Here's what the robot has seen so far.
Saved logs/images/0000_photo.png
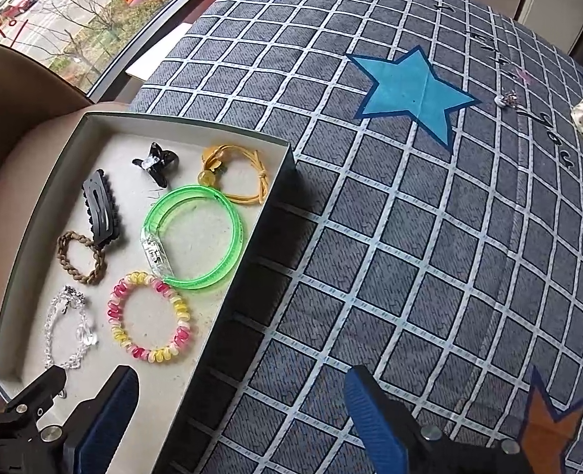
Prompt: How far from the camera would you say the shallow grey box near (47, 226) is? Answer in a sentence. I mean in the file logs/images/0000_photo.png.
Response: The distance between the lens and the shallow grey box near (47, 226) is 23.1 centimeters.

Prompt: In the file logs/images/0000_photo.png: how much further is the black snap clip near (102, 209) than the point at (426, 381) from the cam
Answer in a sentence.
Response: Taking the point at (426, 381) as the reference, the black snap clip near (102, 209) is farther away by 4.9 centimeters.

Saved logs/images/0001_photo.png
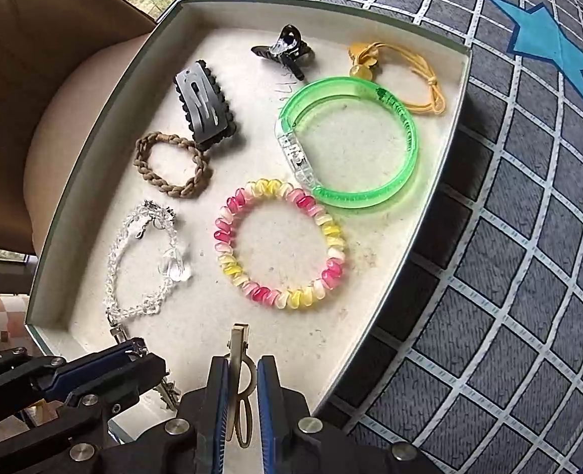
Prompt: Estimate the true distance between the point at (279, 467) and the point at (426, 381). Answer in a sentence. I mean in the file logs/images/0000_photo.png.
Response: The distance of the point at (279, 467) from the point at (426, 381) is about 11.9 centimeters.

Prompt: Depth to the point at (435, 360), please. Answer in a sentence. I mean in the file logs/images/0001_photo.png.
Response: The camera is separated from the point at (435, 360) by 14.1 centimeters.

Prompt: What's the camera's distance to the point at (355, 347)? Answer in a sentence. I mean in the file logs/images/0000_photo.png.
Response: The camera sees the point at (355, 347) at a depth of 19.5 centimeters.

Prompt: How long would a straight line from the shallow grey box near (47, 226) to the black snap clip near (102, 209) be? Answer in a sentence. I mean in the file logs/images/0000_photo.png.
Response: As the crow flies, the shallow grey box near (47, 226) to the black snap clip near (102, 209) is 7.1 centimeters.

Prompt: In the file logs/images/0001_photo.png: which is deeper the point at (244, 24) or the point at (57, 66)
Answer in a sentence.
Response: Between the point at (244, 24) and the point at (57, 66), the greater distance from the camera belongs to the point at (57, 66).

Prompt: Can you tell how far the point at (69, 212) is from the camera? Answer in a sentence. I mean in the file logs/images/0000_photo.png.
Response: The point at (69, 212) sits 24.6 centimeters from the camera.

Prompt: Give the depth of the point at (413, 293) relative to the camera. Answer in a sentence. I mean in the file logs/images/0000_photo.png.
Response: The estimated depth of the point at (413, 293) from the camera is 20.2 centimeters.

